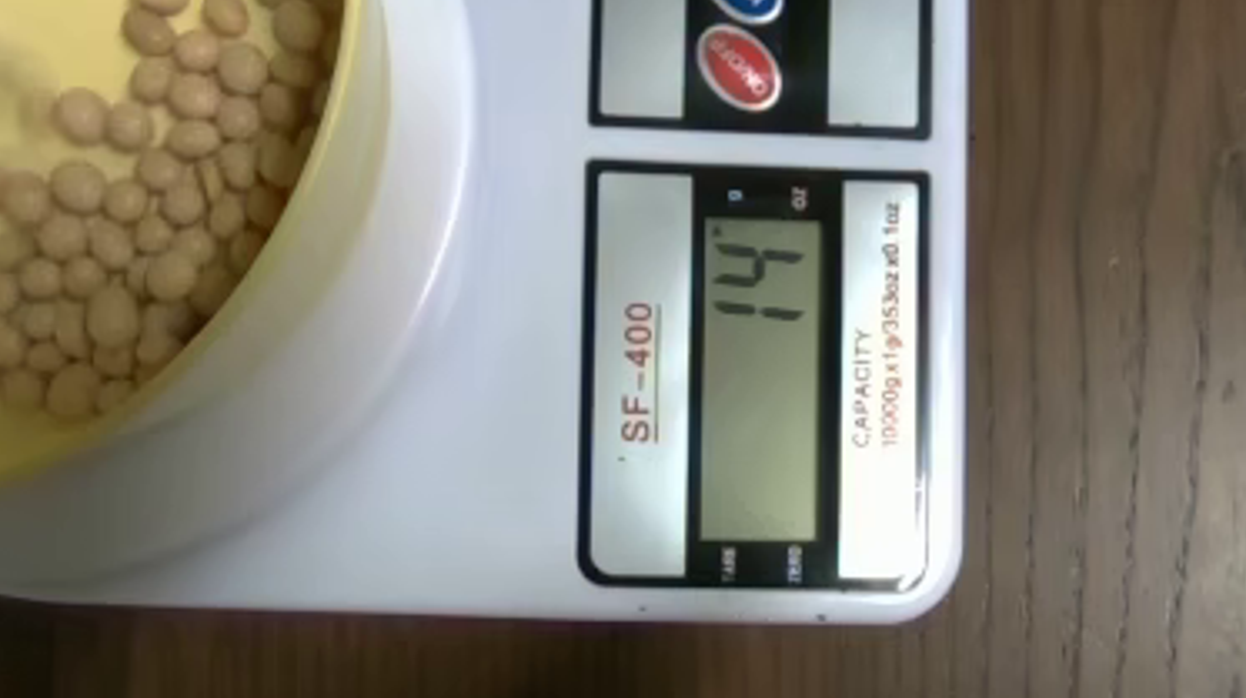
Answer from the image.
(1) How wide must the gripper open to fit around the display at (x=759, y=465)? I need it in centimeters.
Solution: 1.9
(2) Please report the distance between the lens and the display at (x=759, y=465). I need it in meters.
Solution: 0.174
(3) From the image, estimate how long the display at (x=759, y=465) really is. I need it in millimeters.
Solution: 51
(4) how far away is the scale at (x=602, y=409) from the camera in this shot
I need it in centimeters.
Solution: 17.4
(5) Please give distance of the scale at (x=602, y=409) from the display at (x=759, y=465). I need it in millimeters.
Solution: 27
